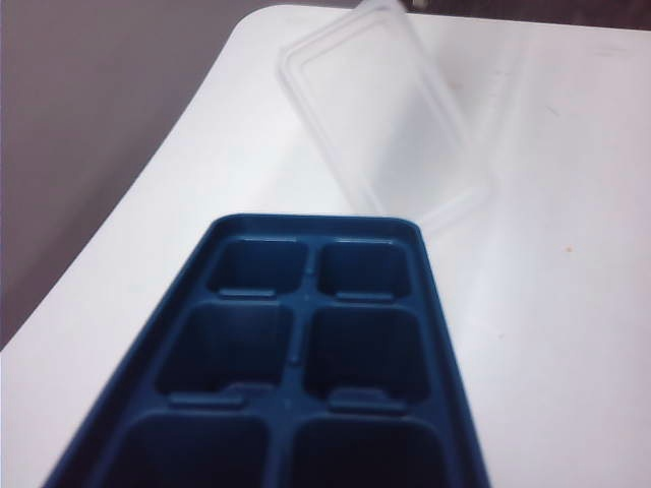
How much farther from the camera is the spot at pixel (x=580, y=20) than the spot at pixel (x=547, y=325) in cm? 113.0 centimeters.
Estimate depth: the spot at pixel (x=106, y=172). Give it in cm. 76.9 centimeters.
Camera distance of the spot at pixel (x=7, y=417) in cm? 29.9 centimeters.
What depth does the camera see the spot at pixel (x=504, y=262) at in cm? 30.8 centimeters.
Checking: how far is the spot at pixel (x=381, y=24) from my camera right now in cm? 49.2 centimeters.
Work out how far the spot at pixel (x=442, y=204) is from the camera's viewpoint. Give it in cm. 34.3 centimeters.
